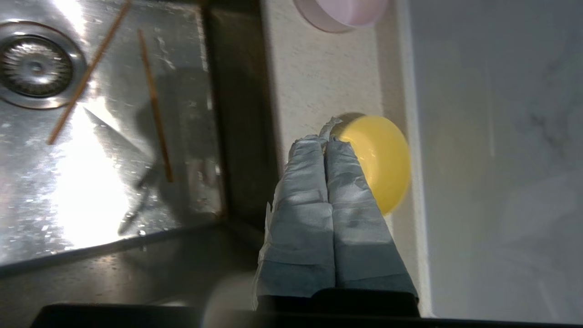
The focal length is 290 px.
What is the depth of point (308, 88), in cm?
34.6
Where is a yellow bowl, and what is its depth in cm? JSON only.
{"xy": [385, 159], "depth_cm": 36.8}
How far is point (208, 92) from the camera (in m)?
0.482
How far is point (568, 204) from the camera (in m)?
0.250
